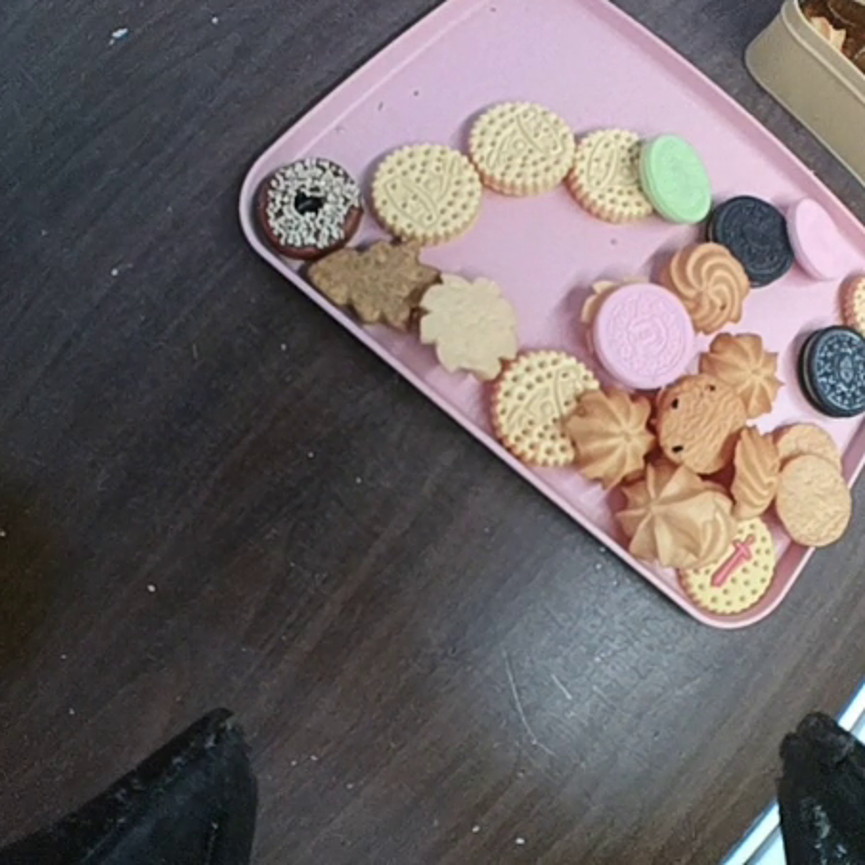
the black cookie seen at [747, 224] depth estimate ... 286 millimeters.
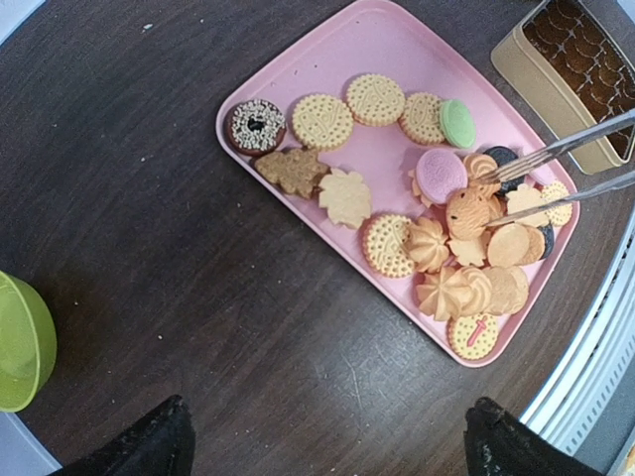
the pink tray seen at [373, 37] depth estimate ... 266 millimeters.
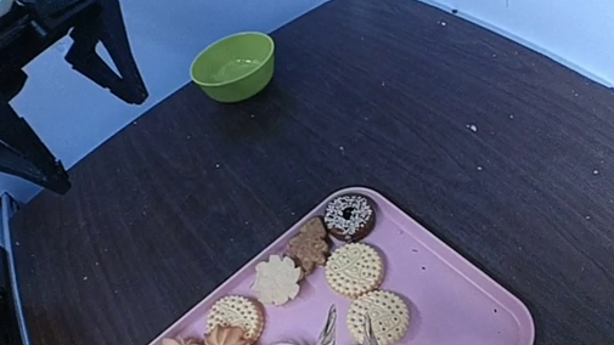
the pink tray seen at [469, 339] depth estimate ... 286 millimeters.
